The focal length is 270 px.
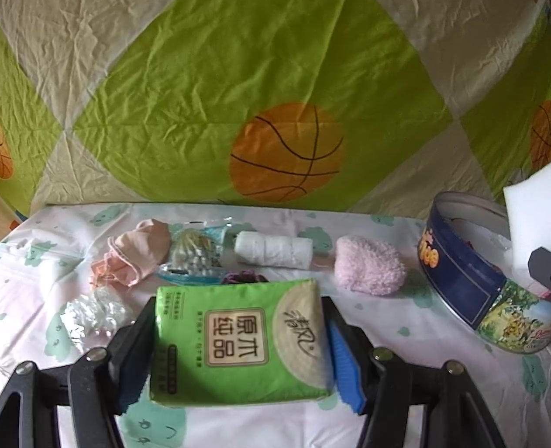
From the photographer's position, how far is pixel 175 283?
22.3 cm

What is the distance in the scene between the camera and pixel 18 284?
194 mm

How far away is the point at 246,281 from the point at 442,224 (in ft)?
0.710

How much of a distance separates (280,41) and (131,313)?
31.5cm

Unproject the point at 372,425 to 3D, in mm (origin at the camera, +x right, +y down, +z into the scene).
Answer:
(27, 50, 50)

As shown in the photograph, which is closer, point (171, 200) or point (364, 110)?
point (364, 110)

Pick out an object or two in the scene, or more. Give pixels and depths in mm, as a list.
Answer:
- green tissue pack (243, 343): 87 mm

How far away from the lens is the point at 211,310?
0.308ft

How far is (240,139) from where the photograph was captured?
312mm

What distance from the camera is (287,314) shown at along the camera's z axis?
96mm

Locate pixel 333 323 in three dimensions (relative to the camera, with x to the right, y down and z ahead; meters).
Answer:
(0.023, 0.037, 0.095)

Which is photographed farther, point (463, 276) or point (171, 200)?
point (171, 200)

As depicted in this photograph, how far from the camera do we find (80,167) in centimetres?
32.1

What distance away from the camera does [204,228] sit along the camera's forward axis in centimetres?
33.9

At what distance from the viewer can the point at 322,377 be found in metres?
0.083

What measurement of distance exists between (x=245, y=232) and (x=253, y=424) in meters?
0.190

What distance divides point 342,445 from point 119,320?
0.188m

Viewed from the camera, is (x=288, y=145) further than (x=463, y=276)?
Yes
